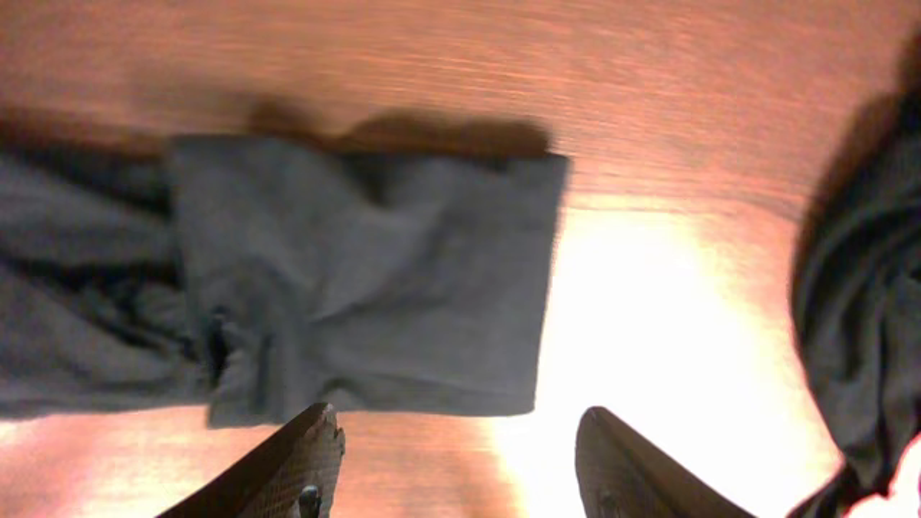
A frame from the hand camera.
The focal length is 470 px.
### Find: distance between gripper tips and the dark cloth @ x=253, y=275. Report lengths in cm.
about 17.6 centimetres

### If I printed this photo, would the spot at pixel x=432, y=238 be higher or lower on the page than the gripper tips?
higher

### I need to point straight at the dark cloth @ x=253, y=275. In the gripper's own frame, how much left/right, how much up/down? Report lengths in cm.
10.3 centimetres left, 3.5 centimetres down

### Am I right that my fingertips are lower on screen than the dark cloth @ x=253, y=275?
yes

